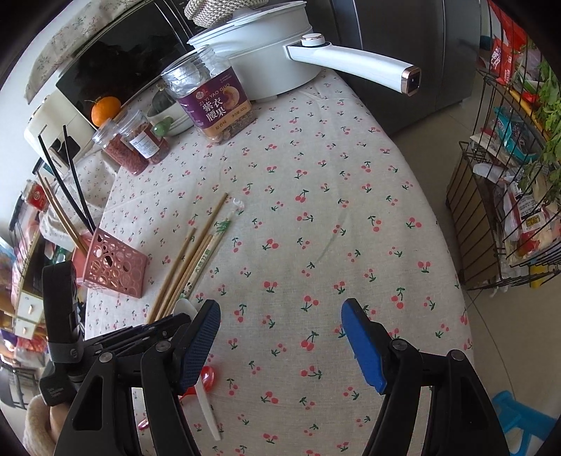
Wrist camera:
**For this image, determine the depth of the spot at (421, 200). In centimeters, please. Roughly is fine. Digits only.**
19

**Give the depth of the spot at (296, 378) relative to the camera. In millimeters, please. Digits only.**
165

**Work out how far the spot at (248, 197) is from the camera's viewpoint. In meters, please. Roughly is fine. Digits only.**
0.26

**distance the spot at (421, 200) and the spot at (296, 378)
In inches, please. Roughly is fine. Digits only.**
9

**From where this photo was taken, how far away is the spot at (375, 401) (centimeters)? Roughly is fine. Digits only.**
13

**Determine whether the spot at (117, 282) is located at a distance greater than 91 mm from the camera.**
Yes.

